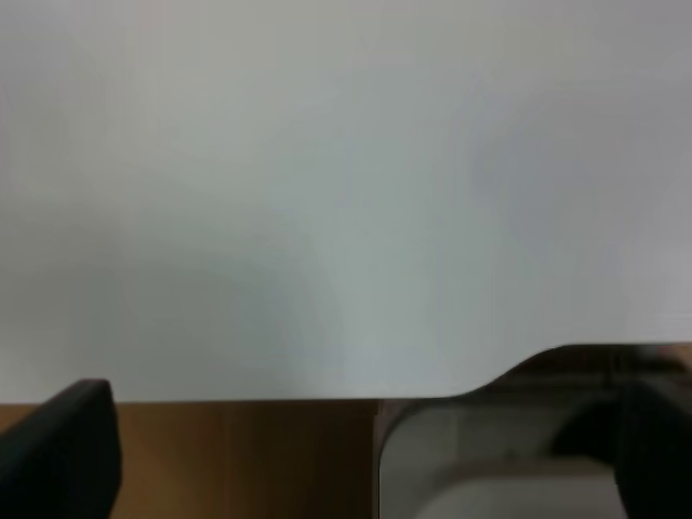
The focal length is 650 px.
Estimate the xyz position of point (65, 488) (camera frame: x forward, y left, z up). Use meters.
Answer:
(0.103, 0.045, -0.035)

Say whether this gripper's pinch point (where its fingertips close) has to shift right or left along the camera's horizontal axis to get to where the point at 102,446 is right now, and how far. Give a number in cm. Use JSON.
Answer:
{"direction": "left", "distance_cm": 4.7}

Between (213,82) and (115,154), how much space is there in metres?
0.051

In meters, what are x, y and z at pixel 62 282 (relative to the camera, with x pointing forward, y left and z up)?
(0.277, 0.122, -0.008)

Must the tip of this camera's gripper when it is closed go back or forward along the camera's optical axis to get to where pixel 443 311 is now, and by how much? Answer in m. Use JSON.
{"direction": "forward", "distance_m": 0.161}

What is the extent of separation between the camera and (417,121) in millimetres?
279

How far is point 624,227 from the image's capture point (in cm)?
28.9

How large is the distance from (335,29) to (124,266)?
0.436 ft

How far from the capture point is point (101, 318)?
0.914ft

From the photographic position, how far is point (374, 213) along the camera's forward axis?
0.918ft

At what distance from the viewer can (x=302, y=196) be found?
277mm

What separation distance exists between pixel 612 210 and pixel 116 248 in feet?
0.702

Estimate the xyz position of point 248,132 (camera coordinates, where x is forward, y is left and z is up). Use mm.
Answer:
(274, 44, 55)

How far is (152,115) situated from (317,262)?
0.297ft

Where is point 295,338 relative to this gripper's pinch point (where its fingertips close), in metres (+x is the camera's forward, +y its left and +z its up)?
(0.158, 0.028, -0.002)

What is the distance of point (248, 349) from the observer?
0.282 m

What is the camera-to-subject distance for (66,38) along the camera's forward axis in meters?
0.271

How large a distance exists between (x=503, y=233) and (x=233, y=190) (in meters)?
0.117

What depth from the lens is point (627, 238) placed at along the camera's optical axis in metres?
0.290

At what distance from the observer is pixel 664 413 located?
107 millimetres

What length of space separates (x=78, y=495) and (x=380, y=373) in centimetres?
18.6

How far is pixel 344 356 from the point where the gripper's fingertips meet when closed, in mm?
160
